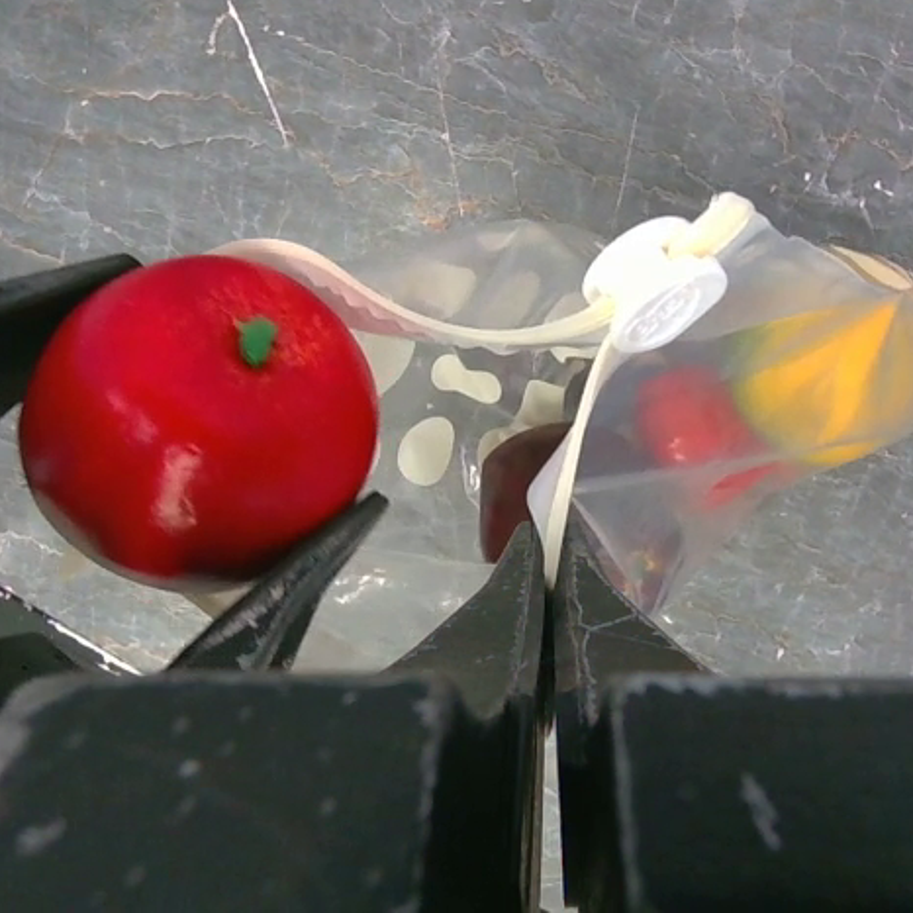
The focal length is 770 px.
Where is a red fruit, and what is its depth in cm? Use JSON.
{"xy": [200, 408], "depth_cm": 15.4}
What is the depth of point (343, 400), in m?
0.174
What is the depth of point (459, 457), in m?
0.379
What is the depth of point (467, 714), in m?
0.041
